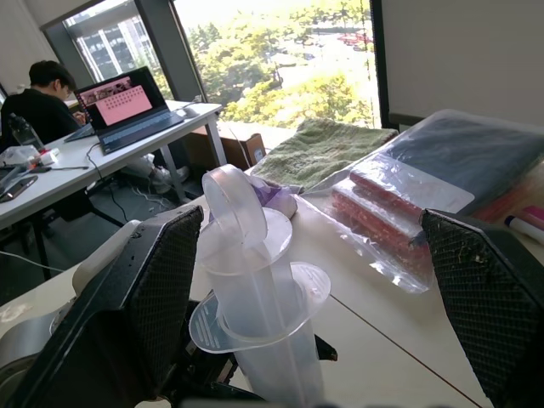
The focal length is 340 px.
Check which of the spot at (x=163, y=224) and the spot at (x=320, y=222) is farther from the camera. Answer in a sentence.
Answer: The spot at (x=320, y=222), it's more distant.
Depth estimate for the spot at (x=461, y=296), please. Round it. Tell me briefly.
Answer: About 8cm.
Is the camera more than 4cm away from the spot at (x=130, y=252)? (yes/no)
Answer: Yes
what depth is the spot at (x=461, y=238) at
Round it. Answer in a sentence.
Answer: It's roughly 8cm from the lens.
